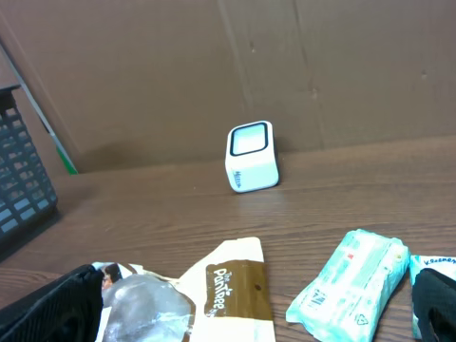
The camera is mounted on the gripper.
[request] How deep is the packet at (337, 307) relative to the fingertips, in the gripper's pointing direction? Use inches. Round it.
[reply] 5 inches
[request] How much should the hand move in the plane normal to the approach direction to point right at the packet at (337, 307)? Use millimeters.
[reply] right: 63 millimeters and down: 154 millimeters
